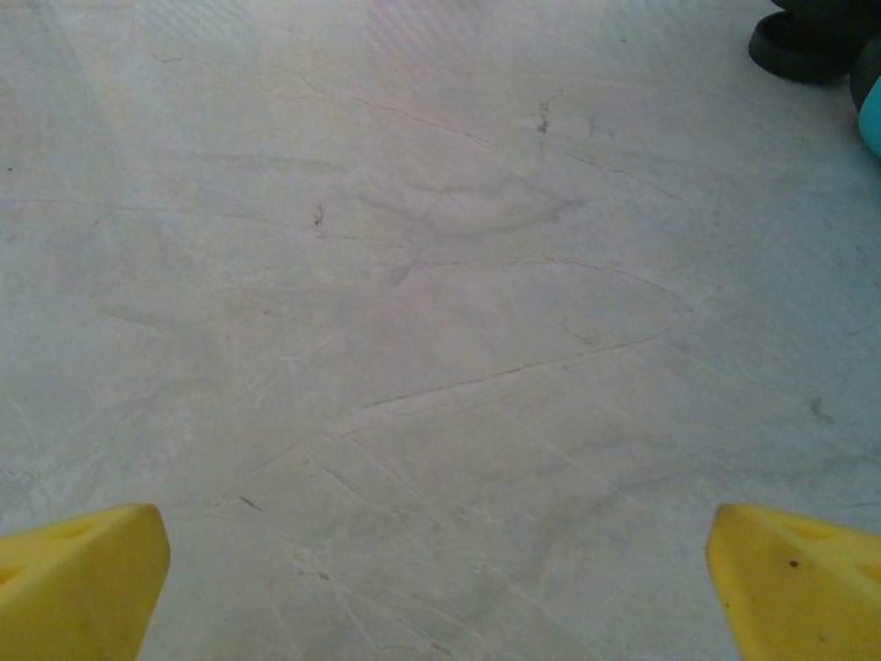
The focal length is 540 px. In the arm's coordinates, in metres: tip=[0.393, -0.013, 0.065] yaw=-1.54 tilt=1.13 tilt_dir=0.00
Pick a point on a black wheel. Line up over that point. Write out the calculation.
Black wheel: pixel (788, 47)
Spot straight below the gripper: (421, 599)
Gap right in the image ≈ 0.189 m
Gap up in the image ≈ 0.264 m
Image right, in the arm's axes = (cos(yaw), sin(yaw)) = (cos(-1.54), sin(-1.54)) = (0.031, -1.000)
Image up, in the arm's axes = (-sin(yaw), cos(yaw)) = (1.000, 0.031)
Move = gap right × image right + gap up × image up = 0.189 × (0.031, -1.000) + 0.264 × (1.000, 0.031) = (0.270, -0.181) m
Target = tip + move = (0.393, -0.013) + (0.270, -0.181) = (0.663, -0.194) m
Distance to move = √(0.270² + (-0.181)²) = 0.325 m
Lined up before moving (within 0.02 m)? 0.325 ≥ 0.02, so no
